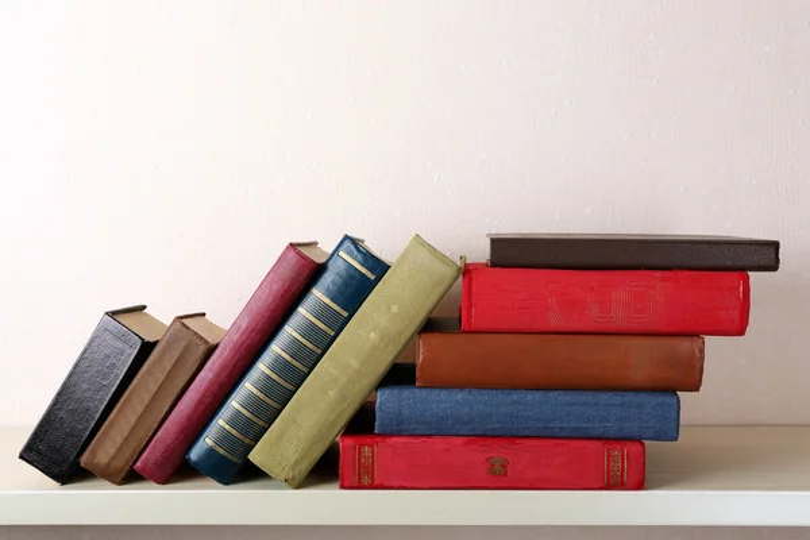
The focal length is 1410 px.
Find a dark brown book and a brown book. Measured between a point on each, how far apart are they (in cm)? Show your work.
Dark brown book: pixel (632, 253), depth ≈ 95.5 cm
Brown book: pixel (556, 362), depth ≈ 95.3 cm
Offset across the image ≈ 9.0 cm
Depth offset = 95.5 − 95.3 = 0.2 cm
Straight-line distance = √(offset across the image² + depth offset²) = √(9.0² + 0.2²) = 9.0 cm
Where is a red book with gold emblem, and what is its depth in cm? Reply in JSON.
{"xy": [492, 462], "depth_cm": 95.3}
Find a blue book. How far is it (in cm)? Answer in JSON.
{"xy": [528, 413], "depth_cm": 95.3}
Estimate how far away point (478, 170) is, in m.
1.15
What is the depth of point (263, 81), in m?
1.15
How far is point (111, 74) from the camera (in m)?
1.15
